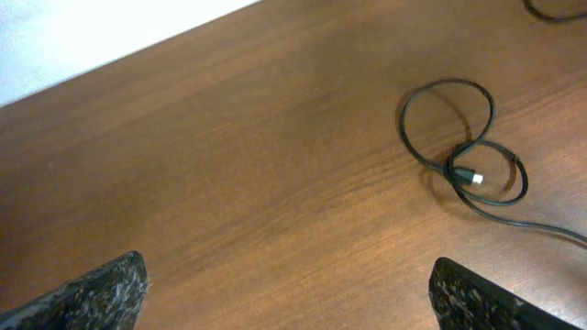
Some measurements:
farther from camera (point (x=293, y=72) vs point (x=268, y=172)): point (x=293, y=72)
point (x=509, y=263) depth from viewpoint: 344 millimetres
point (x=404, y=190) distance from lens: 392 millimetres
